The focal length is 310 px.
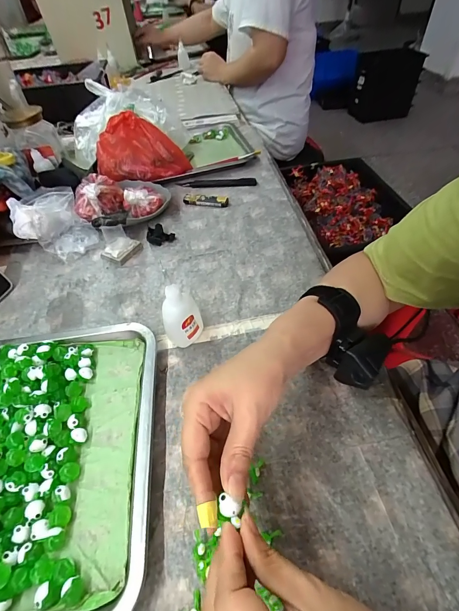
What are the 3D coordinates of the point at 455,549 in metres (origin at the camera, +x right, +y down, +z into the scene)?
(0.164, 0.177, 0.225)

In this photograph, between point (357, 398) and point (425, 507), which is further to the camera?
point (357, 398)

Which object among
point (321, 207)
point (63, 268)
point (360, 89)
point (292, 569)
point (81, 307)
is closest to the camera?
point (292, 569)

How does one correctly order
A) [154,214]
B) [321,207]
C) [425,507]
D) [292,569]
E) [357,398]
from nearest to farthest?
[292,569], [425,507], [357,398], [154,214], [321,207]

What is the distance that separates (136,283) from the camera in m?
0.441

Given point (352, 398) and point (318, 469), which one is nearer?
point (318, 469)

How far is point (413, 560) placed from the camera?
223mm

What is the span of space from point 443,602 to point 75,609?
25.1 centimetres

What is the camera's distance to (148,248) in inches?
19.16

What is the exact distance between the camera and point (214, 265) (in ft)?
1.474

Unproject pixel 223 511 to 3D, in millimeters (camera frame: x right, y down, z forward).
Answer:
(-4, 125, 190)

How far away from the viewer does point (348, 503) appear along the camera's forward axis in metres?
0.249

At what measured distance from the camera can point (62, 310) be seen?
1.363 feet

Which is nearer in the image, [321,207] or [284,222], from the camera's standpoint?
[284,222]

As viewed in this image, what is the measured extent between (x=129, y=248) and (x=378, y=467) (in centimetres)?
41.7

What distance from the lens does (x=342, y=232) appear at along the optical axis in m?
0.820

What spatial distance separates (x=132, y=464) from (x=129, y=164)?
0.485 metres

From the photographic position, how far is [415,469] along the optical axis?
261 mm

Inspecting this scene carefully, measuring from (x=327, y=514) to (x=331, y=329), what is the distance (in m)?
0.150

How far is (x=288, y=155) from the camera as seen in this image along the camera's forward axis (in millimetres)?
1120

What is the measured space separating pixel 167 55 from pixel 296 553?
1.588 metres

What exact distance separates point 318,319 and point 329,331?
17mm

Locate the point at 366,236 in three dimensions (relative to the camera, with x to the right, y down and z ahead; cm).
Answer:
(36.3, -18.1, 83.0)
